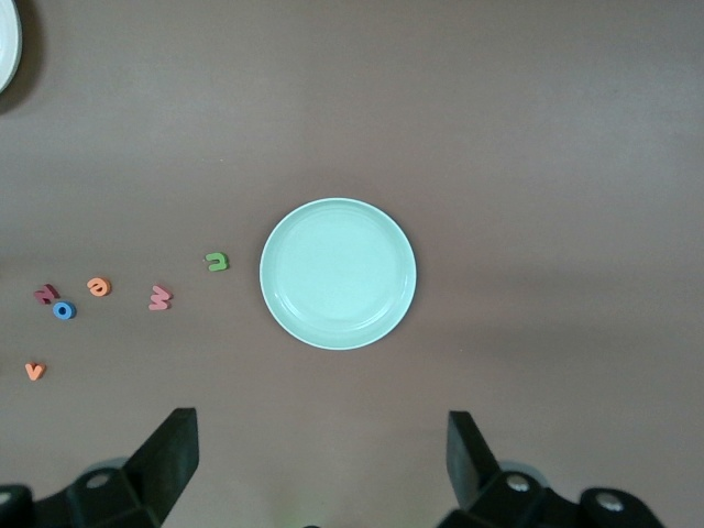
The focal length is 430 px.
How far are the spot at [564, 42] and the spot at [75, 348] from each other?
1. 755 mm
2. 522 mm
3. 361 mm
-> 1.
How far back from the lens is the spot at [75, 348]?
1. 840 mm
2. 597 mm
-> 2.
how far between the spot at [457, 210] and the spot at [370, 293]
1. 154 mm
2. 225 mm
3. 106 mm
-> 1.
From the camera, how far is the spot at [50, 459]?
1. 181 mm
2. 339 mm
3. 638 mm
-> 3.
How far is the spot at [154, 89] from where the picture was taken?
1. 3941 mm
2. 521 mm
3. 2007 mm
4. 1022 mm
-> 2.
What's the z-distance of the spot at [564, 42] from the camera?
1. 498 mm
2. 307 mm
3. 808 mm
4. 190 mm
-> 1.
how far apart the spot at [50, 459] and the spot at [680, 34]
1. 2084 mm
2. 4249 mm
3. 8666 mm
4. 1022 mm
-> 4.
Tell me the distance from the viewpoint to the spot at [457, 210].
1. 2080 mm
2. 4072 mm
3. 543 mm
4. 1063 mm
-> 3.
